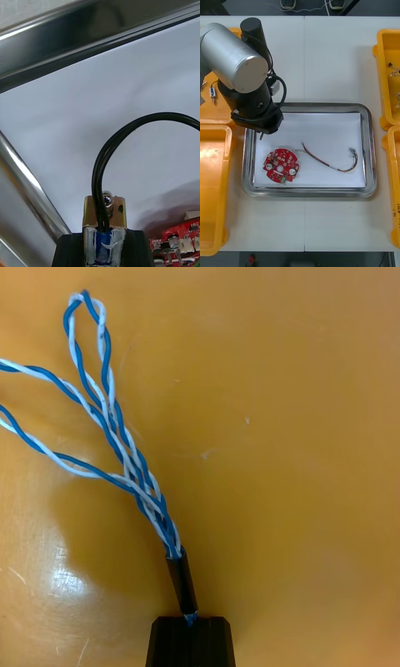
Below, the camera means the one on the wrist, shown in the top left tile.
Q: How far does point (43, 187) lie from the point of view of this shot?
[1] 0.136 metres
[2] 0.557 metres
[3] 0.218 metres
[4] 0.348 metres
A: 1
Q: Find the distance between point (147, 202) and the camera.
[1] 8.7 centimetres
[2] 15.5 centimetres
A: 2
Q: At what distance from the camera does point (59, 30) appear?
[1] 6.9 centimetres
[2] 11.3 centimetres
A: 1
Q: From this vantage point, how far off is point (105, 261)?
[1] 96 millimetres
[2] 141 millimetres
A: 1
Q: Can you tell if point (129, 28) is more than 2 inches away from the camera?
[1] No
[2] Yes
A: 2
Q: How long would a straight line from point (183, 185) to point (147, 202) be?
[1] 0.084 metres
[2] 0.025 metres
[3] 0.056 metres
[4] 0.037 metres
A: 2
